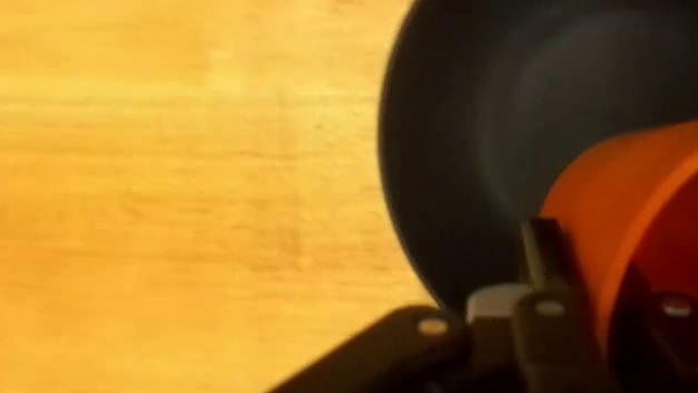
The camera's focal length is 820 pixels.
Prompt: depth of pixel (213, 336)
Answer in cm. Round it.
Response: 37

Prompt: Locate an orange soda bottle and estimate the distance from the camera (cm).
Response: No orange soda bottle in this image.

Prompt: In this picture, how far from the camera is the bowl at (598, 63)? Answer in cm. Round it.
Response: 31

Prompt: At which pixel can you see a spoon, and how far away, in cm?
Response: Not in this picture.

